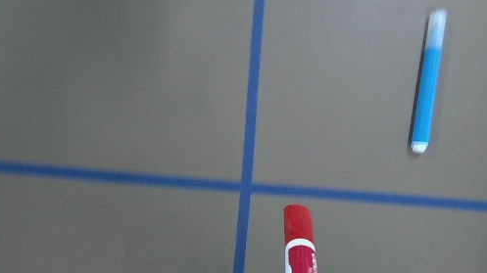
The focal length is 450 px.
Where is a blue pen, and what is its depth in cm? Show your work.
Position in the image: (424, 107)
Edges: (418, 153), (438, 10)
Size in the image = √((438 - 418)² + (153 - 10)²) = 144 px
Actual size ≈ 14.1 cm
Depth = focal length · actual size / size in the image = 450 · 14.1 / 144 = 44.1 cm
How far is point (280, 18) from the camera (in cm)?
43.3
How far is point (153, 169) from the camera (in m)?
0.416
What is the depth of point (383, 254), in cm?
43.1
